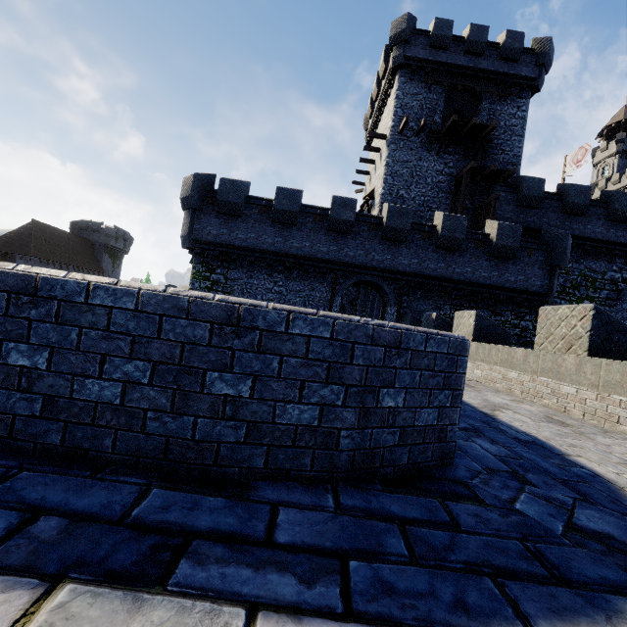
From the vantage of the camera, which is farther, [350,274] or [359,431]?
[350,274]

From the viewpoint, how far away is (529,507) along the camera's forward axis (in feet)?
6.38

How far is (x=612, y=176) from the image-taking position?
2229 inches

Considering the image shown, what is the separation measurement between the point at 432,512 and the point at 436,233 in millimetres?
17543

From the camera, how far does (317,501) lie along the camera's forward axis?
1.69m

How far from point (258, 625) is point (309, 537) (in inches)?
17.8

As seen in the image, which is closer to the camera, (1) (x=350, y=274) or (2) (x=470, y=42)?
(1) (x=350, y=274)

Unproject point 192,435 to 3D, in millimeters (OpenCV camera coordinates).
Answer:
(-672, 677, 1740)

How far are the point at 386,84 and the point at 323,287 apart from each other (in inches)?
728

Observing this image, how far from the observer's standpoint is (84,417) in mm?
1728

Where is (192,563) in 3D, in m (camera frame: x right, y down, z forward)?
(-0.45, 0.93, 1.17)

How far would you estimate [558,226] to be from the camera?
20281 millimetres

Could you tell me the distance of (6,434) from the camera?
171 centimetres

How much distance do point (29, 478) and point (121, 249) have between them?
233 feet

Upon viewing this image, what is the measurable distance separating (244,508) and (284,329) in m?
0.92

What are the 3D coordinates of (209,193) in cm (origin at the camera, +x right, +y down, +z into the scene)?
(-566, -651, 1700)

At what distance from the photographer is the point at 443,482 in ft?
7.09

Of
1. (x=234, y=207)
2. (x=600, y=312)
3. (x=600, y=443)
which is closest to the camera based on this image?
(x=600, y=443)

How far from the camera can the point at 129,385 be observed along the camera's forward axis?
1736mm

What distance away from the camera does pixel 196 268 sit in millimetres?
17422

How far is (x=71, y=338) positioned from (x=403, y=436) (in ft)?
6.94

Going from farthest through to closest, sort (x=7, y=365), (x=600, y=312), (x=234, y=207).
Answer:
1. (x=234, y=207)
2. (x=600, y=312)
3. (x=7, y=365)

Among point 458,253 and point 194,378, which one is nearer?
point 194,378
